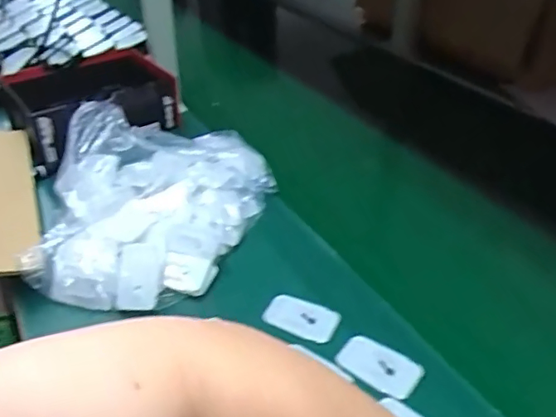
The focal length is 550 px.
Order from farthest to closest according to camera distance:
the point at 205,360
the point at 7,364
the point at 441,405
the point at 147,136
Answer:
the point at 147,136 → the point at 441,405 → the point at 205,360 → the point at 7,364

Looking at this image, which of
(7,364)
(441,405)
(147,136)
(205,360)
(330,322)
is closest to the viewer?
(7,364)

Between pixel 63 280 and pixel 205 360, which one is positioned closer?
pixel 205 360

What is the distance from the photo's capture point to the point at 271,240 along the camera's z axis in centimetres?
68.2

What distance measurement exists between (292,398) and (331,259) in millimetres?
363

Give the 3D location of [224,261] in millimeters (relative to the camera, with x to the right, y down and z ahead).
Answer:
(-62, 61, 638)

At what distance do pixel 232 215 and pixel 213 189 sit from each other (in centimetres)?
4.4

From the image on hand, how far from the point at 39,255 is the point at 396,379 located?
0.381 metres

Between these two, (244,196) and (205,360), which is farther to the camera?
(244,196)

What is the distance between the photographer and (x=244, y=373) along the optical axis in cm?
29.5

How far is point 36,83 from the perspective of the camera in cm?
89.7

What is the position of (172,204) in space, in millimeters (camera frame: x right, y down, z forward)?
(-128, -5, 665)

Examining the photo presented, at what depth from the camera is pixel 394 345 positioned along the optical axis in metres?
0.545

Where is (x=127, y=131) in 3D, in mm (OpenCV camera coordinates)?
(-186, -95, 668)

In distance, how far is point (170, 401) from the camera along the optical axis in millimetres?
273

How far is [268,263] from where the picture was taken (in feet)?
2.113

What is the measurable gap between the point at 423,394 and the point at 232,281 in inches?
8.91

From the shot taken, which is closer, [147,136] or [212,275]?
[212,275]

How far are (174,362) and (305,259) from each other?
1.237 ft

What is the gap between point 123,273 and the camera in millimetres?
575

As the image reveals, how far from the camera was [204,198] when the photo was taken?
0.689 m

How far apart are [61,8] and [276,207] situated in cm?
94.2

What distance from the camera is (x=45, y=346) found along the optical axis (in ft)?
0.886
